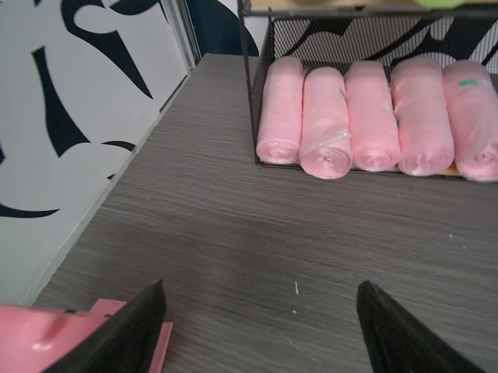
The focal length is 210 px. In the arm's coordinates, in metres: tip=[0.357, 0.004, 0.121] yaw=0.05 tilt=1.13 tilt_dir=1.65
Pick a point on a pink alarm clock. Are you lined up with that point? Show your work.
Pink alarm clock: pixel (17, 335)
Where the gripper would land if lowered straight down: (264, 322)
Error right in the image ≈ -0.096 m
Error up in the image ≈ -0.013 m
Image right, in the arm's axes = (cos(yaw), sin(yaw)) = (cos(0.05), sin(0.05)) = (0.999, 0.050)
Image up, in the arm's axes = (-sin(yaw), cos(yaw)) = (-0.050, 0.999)
Move = error right × image right + error up × image up = -0.096 × (0.999, 0.050) + (-0.013) × (-0.050, 0.999) = (-0.095, -0.018) m
New position = tip + move = (0.357, 0.004) + (-0.095, -0.018) = (0.262, -0.014) m
Length of the move = √((-0.095)² + (-0.018)²) = 0.097 m
Lined up (within 0.02 m)? 0.097 ≥ 0.02, so no
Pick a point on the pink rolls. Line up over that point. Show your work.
Pink rolls: pixel (373, 119)
Where the gripper would land if lowered straight down: (264, 322)
Error right in the image ≈ 0.122 m
Error up in the image ≈ 0.166 m
Image right, in the arm's axes = (cos(yaw), sin(yaw)) = (cos(0.05), sin(0.05)) = (0.999, 0.050)
Image up, in the arm's axes = (-sin(yaw), cos(yaw)) = (-0.050, 0.999)
Move = error right × image right + error up × image up = 0.122 × (0.999, 0.050) + 0.166 × (-0.050, 0.999) = (0.114, 0.172) m
New position = tip + move = (0.357, 0.004) + (0.114, 0.172) = (0.471, 0.176) m
Length of the move = √(0.114² + 0.172²) = 0.206 m
Lined up already (within 0.02 m)? 0.206 ≥ 0.02, so no
